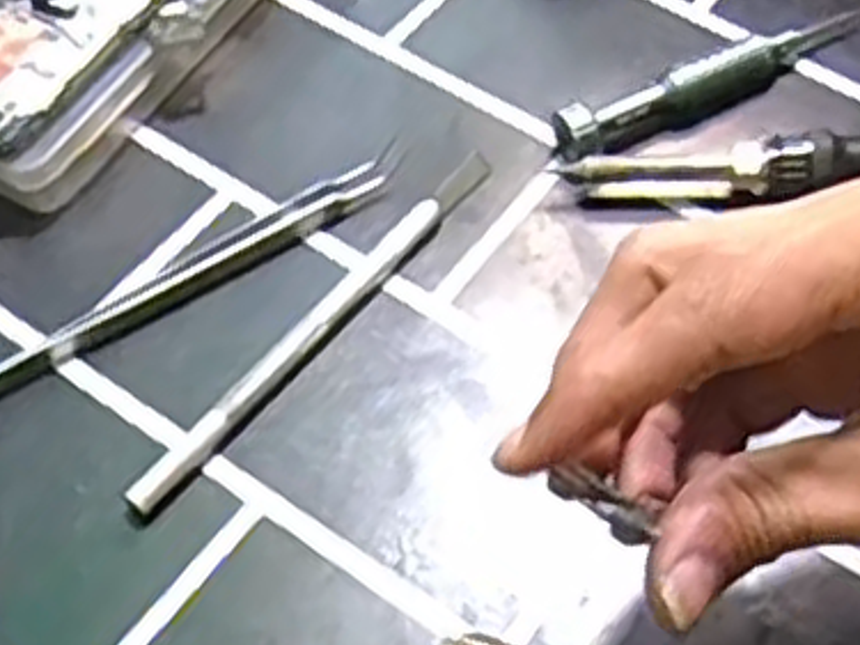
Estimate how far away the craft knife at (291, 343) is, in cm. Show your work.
Edge pixels: (131, 515), (485, 160)
Physical size parallel to the image plane ≈ 13.9 cm
Apparent size = √((485 − 131)² + (515 − 160)²) = 501 px
Focal length ≈ 1390 px
Depth = focal length × physical size ÷ apparent size = 1390 × 13.9 ÷ 501 = 38.6 cm
